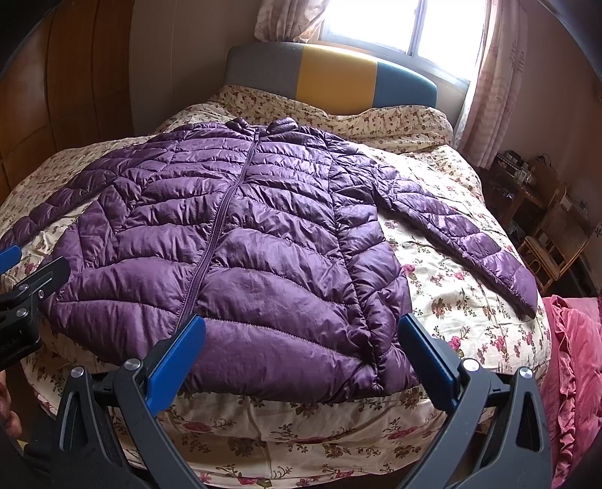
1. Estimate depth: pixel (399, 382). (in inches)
5.4
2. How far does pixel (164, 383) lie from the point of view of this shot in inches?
2.5
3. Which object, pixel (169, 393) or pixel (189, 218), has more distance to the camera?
pixel (189, 218)
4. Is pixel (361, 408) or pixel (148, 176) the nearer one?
pixel (361, 408)
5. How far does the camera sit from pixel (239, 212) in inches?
9.9
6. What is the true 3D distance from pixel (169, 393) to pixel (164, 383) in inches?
0.2
